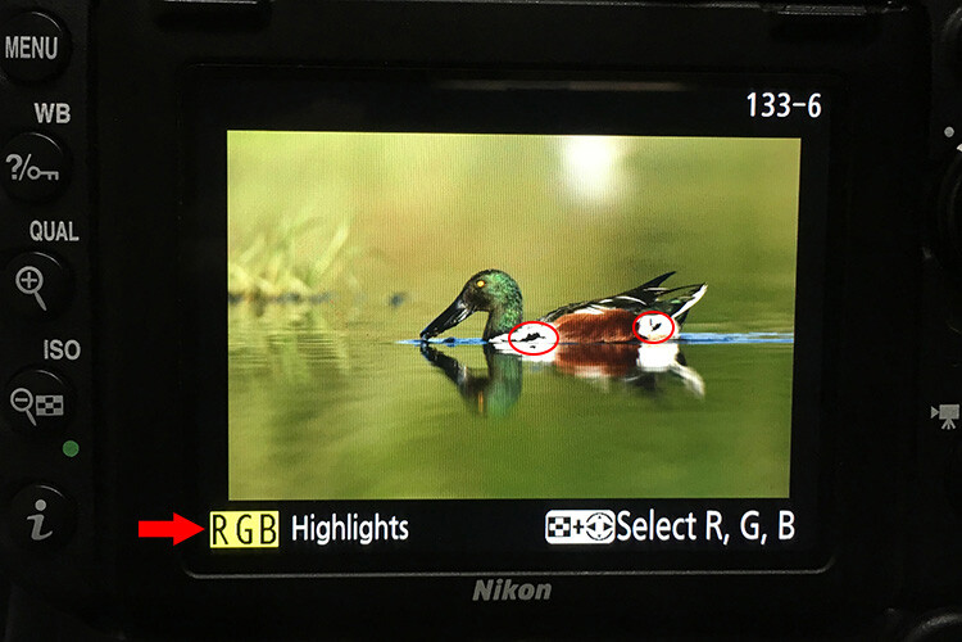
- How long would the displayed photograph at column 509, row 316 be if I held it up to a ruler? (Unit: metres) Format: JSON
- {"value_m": 0.058}
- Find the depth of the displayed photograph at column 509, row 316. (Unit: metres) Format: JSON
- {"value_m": 0.139}
